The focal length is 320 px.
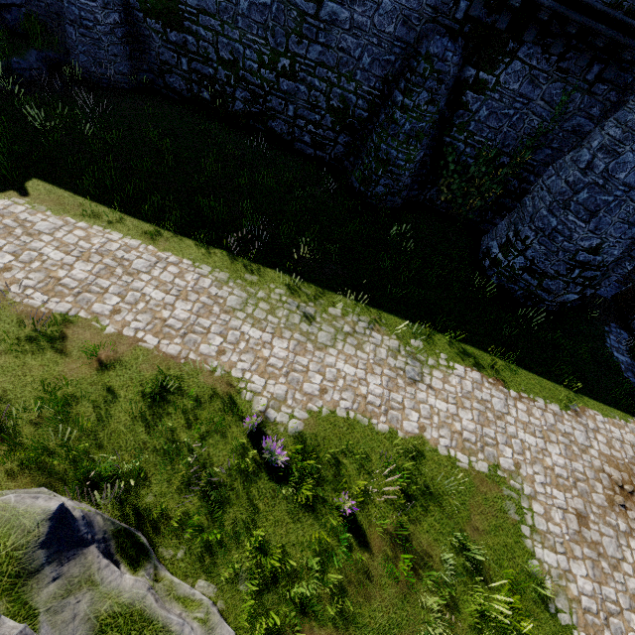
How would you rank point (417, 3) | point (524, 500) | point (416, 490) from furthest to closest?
point (417, 3)
point (524, 500)
point (416, 490)

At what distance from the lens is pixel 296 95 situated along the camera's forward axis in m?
13.7

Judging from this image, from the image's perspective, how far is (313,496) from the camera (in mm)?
6660

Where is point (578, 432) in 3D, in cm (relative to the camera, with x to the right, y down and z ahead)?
(798, 350, 969)

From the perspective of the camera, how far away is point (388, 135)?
12.6 meters

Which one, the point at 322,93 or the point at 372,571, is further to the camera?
the point at 322,93

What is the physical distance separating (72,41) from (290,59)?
28.9 feet

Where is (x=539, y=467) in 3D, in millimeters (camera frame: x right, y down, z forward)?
(5986, 4058, 8570)

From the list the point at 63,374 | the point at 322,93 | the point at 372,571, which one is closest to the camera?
the point at 372,571

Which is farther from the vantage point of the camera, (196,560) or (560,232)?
(560,232)

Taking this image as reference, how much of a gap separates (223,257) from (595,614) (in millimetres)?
12581

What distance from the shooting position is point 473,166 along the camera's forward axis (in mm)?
13820

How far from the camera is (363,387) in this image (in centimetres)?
854

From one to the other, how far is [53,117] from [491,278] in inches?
718

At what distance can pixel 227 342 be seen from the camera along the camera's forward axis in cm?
824

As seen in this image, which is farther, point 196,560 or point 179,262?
point 179,262

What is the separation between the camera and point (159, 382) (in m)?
6.68

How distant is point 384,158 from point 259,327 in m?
9.07

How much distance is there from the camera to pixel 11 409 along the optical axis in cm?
591

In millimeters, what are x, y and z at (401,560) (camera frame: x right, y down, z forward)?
(1686, 4880, 6387)

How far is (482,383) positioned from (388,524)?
5220mm

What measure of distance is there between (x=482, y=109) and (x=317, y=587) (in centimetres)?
1600

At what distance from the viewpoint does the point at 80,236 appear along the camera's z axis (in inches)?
350
